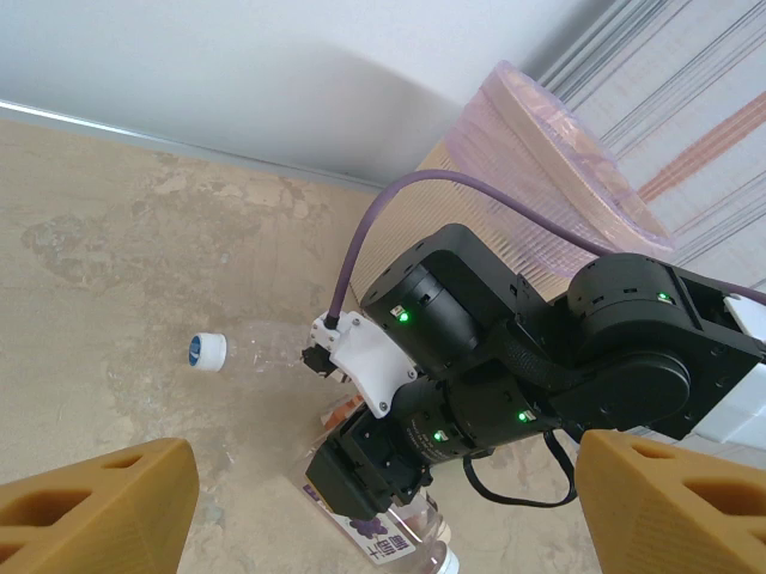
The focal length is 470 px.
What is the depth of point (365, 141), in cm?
83.3
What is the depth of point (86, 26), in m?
0.50
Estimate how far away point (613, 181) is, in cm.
58.4
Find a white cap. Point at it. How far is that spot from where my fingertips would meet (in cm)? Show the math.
Where the fingertips would meet: at (382, 454), depth ~ 9.4 cm
White cap: at (208, 346), depth ~ 37.3 cm
Ahead = object depth - fingertip depth = 37.3 - 9.4 = 27.9 cm
Right of the fingertips ~ -13.6 cm
Down from the fingertips ~ 1.6 cm
Straight-line distance = sqrt(ahead**2 + right**2 + down**2) = sqrt(27.9**2 + (-13.6)**2 + 1.6**2) = 31.1 cm
